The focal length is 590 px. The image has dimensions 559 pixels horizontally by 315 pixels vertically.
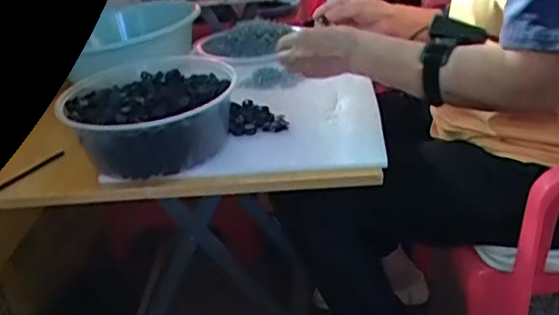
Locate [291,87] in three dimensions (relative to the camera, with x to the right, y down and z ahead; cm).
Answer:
(2.0, -11.2, 94.1)

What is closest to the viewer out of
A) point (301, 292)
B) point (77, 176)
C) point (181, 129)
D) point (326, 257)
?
point (181, 129)

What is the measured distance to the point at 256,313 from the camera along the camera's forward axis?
1136 mm

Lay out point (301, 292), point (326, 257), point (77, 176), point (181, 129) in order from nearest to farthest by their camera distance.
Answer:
point (181, 129) < point (77, 176) < point (326, 257) < point (301, 292)

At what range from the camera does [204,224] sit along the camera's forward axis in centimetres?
96.5

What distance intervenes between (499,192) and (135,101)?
1.603 feet

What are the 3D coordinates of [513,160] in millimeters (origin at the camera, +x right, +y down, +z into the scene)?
(296, 4, 743)

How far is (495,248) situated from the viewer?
2.577 ft

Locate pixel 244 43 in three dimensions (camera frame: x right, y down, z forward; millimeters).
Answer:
(-66, -214, 1098)

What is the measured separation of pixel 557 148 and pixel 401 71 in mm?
212

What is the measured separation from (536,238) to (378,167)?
0.740 feet

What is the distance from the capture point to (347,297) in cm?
99.6

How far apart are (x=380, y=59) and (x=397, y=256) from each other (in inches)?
19.58

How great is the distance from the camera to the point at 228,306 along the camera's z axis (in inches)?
45.29

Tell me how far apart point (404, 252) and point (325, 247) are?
0.24m

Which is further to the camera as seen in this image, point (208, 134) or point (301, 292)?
point (301, 292)

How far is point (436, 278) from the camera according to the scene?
115.6 centimetres

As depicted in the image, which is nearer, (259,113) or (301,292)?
(259,113)

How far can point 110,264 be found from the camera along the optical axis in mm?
1439

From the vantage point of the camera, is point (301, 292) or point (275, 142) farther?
point (301, 292)

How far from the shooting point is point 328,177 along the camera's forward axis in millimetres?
730

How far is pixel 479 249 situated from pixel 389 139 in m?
0.20

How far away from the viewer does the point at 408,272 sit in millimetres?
1143
